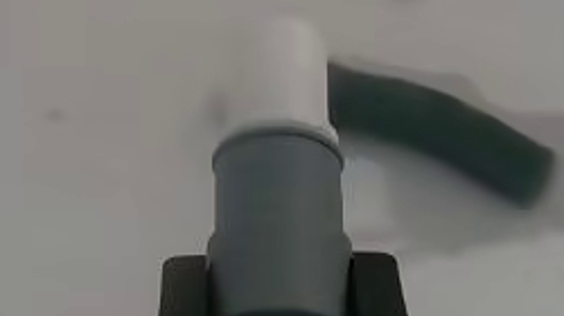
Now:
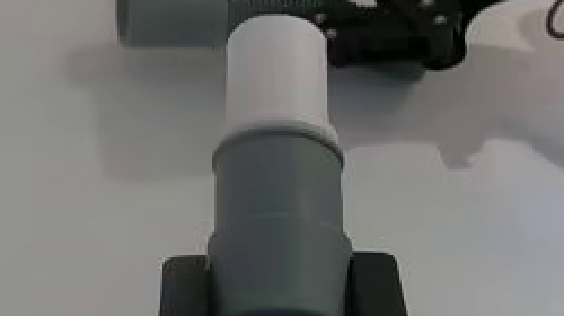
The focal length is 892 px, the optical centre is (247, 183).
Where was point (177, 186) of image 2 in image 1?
hidden
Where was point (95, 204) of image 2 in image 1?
hidden
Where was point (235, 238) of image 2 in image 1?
on the gripper
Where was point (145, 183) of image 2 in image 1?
hidden
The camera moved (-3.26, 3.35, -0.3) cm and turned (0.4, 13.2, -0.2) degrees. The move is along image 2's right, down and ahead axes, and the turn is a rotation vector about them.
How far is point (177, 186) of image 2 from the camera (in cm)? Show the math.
In image 1: hidden, so can't triangulate
Depth ≈ 32.1 cm
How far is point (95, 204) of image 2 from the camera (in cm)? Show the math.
In image 1: hidden, so can't triangulate
Depth ≈ 30.3 cm
